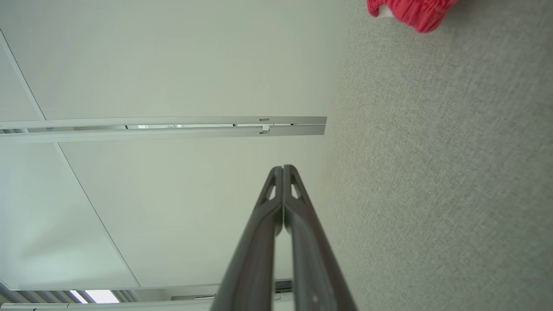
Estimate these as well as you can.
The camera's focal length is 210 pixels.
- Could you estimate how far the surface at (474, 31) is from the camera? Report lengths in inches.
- 4.8 in
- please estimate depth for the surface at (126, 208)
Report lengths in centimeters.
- 95.5 cm
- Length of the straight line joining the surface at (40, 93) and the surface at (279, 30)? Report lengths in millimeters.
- 836 mm
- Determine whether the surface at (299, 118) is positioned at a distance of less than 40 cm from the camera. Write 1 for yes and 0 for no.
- 0
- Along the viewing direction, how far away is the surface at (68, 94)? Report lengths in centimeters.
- 69.3 cm
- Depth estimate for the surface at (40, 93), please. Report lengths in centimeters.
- 68.5 cm
